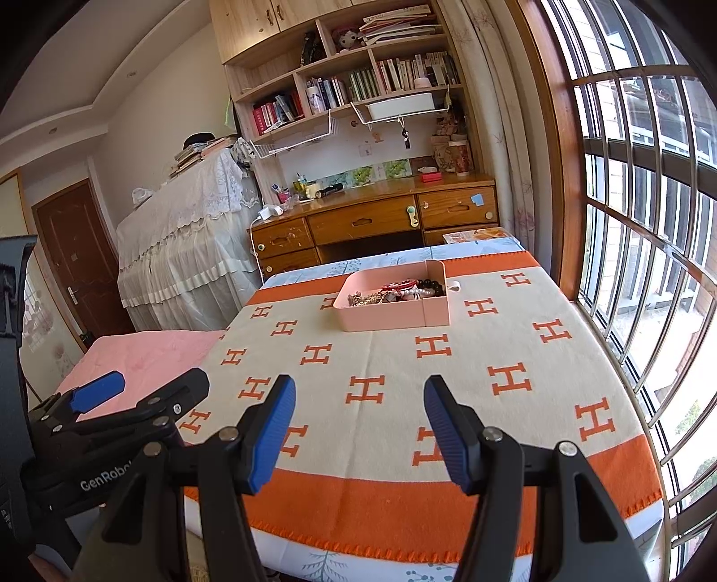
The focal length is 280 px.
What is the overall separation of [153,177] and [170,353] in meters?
1.67

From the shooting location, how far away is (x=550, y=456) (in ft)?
0.21

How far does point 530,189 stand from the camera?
84.7 cm

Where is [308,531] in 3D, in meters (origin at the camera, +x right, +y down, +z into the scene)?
(-0.047, 0.205, 0.187)

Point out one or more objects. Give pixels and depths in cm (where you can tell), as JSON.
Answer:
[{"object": "barred window", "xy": [650, 224]}, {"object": "pink tray", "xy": [395, 316], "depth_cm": 40.2}]

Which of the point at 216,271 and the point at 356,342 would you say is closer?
the point at 356,342

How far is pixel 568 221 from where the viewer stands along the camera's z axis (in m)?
0.68

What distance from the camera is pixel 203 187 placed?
1.28 metres

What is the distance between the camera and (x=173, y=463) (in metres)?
0.06

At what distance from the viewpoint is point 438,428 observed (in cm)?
9.4

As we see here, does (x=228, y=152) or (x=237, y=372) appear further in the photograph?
(x=228, y=152)

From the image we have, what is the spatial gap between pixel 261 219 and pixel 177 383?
4.542 ft

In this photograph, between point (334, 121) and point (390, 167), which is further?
point (390, 167)

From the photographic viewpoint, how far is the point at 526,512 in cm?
14.9

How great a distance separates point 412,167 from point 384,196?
1.820 feet

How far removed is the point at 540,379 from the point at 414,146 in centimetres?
149.8

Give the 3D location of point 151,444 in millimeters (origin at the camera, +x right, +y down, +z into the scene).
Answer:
(-69, 45, 63)

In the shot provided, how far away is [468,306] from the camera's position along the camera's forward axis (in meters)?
0.41
